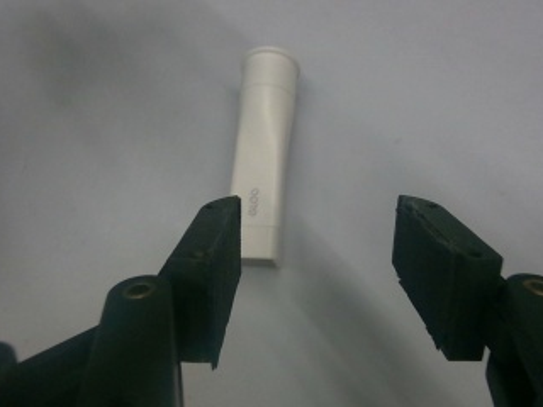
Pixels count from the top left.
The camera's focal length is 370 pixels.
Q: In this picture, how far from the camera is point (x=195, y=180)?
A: roughly 15.8 centimeters
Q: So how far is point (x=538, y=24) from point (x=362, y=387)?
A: roughly 18.0 centimeters
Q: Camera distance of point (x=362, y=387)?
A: roughly 12.1 centimeters
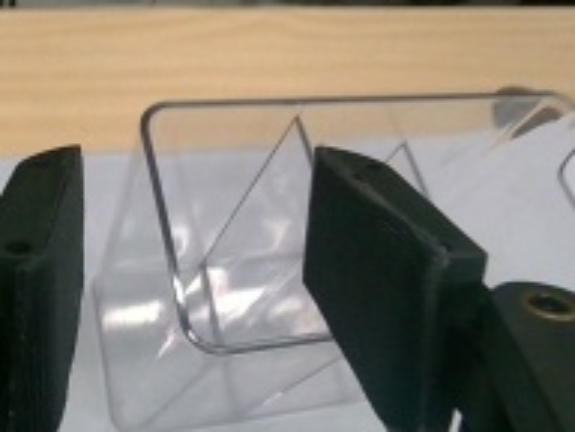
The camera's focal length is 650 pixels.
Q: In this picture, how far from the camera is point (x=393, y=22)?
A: roughly 38.3 centimeters
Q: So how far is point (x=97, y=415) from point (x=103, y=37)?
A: roughly 18.5 centimeters
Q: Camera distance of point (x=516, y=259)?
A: roughly 21.5 centimeters
